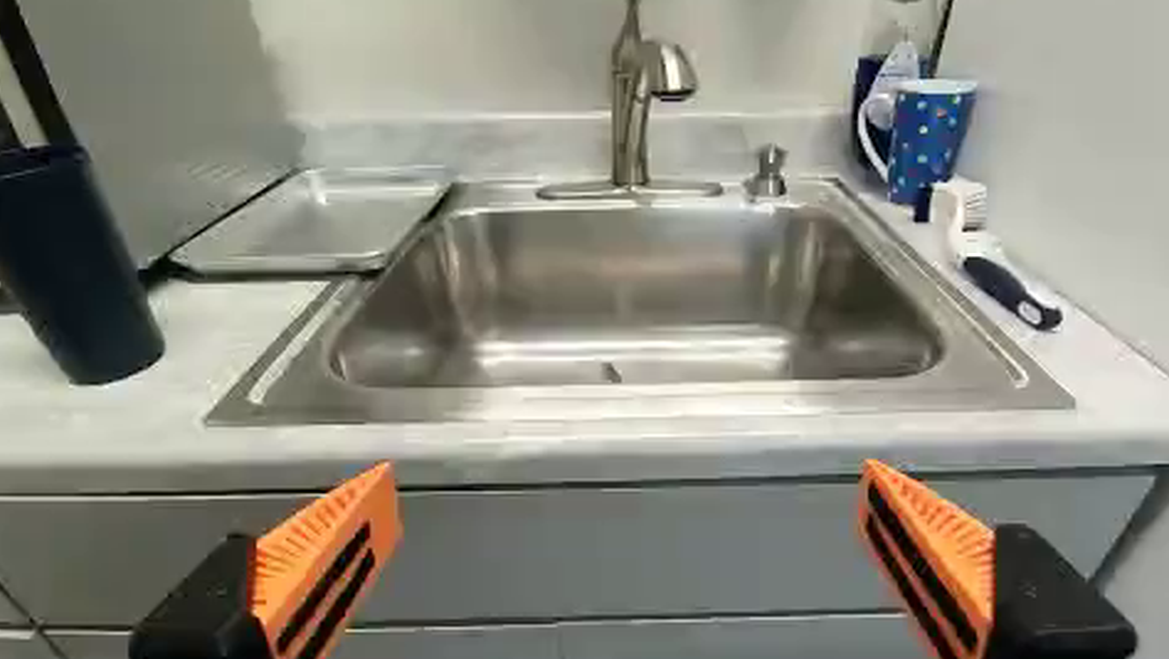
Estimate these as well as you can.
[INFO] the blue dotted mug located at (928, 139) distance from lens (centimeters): 72
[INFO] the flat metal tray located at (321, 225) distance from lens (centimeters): 74
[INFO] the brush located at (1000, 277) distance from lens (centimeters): 56
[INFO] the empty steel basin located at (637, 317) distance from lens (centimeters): 87
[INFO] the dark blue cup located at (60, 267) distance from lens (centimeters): 42
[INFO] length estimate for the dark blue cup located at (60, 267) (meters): 0.19
